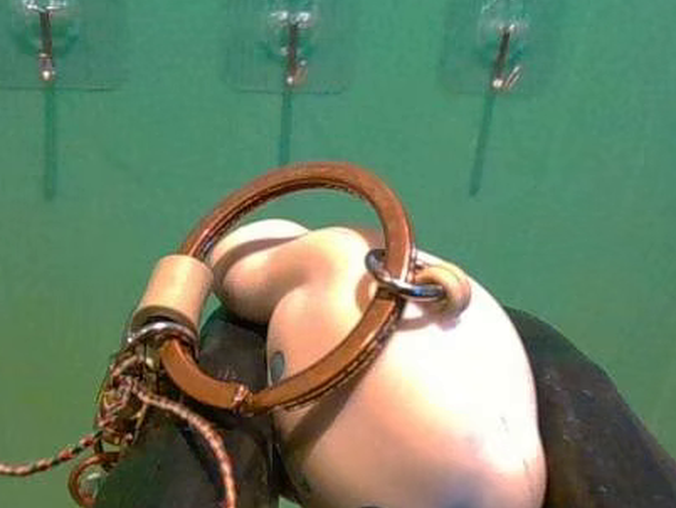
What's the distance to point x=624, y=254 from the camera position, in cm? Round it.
37 centimetres
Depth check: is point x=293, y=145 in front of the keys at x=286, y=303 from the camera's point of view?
No
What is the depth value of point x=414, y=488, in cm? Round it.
6 centimetres
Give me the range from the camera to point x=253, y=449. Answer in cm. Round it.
7 centimetres
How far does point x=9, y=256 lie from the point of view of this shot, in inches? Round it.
11 inches
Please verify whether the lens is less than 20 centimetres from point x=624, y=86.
No
